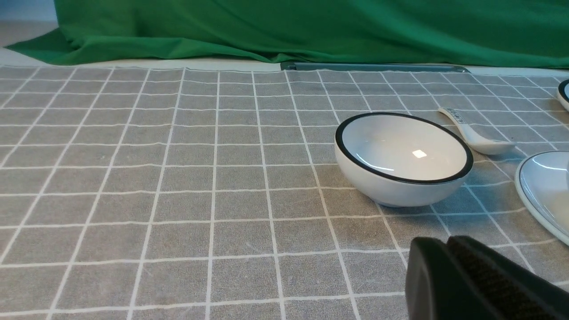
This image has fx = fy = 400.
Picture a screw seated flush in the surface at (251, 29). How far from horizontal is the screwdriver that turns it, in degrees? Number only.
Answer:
3
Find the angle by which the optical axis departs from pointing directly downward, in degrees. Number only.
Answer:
55
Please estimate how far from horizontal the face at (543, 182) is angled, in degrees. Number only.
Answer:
15
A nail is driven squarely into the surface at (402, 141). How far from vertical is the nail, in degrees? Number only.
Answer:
39
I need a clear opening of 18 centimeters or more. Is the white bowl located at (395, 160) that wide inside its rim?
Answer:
no
